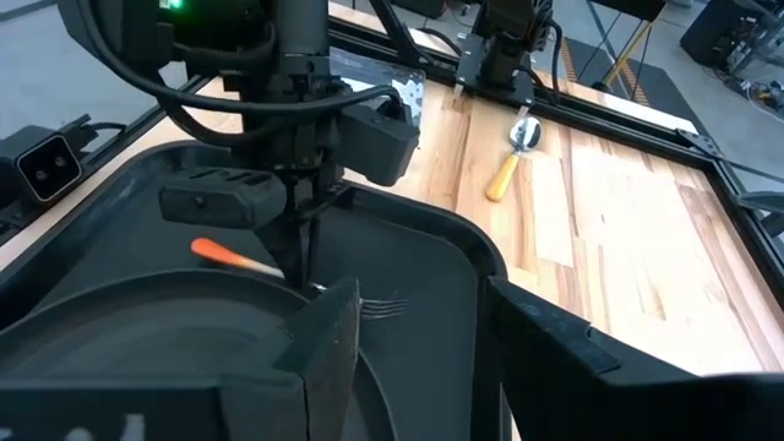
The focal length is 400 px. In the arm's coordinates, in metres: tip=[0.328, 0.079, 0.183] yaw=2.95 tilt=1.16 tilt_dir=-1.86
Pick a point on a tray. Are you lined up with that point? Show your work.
Tray: pixel (418, 252)
Going straight down, the gripper lands: below the image
Offset right in the image ~ 0.059 m
Offset up in the image ~ 0.182 m
Image right, in the arm's axes = (cos(yaw), sin(yaw)) = (cos(2.95), sin(2.95)) = (-0.982, 0.190)
Image up, in the arm's axes = (-sin(yaw), cos(yaw)) = (-0.190, -0.982)
Move = offset right * image right + offset up * image up = 0.059 * (-0.982, 0.190) + 0.182 * (-0.190, -0.982) = (-0.093, -0.168) m
New position = tip + move = (0.328, 0.079) + (-0.093, -0.168) = (0.235, -0.089) m
Distance to move = sqrt((-0.093)**2 + (-0.168)**2) = 0.192 m
Lined up (within 0.02 m)? 0.192 >= 0.02, so no
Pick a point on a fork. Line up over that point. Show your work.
Fork: pixel (376, 310)
Going straight down, the gripper lands: below the image
Offset right in the image ~ 0.022 m
Offset up in the image ~ 0.115 m
Image right, in the arm's axes = (cos(yaw), sin(yaw)) = (cos(2.95), sin(2.95)) = (-0.982, 0.190)
Image up, in the arm's axes = (-sin(yaw), cos(yaw)) = (-0.190, -0.982)
Move = offset right * image right + offset up * image up = 0.022 * (-0.982, 0.190) + 0.115 * (-0.190, -0.982) = (-0.043, -0.109) m
New position = tip + move = (0.328, 0.079) + (-0.043, -0.109) = (0.285, -0.030) m
Distance to move = sqrt((-0.043)**2 + (-0.109)**2) = 0.117 m
Lined up before the move (within 0.02 m)? 0.117 >= 0.02, so no
